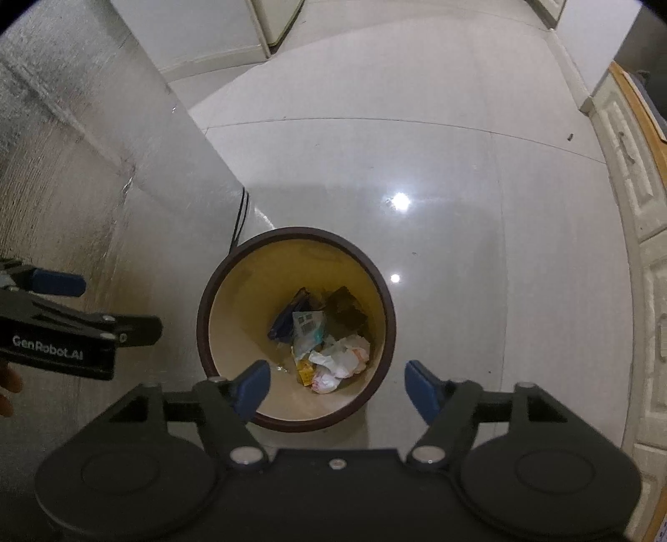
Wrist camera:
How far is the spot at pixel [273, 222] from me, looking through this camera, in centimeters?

66.7cm.

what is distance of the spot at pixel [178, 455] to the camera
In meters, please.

0.051m.

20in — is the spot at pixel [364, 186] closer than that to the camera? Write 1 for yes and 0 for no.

0

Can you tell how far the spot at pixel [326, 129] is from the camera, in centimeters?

70.7cm.

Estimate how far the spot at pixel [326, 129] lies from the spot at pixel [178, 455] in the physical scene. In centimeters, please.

78.8cm.

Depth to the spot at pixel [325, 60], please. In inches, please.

30.4in.

